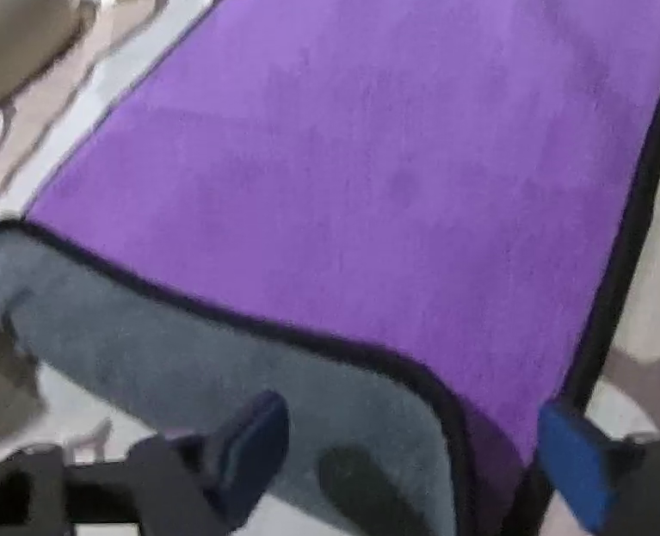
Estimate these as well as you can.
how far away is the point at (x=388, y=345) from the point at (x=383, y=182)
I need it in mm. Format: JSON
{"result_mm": 74}
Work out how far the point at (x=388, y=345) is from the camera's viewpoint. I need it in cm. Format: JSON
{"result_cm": 21.0}
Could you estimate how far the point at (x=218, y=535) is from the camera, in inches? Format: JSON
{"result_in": 2.8}
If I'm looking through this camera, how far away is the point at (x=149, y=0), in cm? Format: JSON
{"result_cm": 45.1}
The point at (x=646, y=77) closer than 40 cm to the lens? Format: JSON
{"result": true}
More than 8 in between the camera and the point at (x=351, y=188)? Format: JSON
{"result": true}
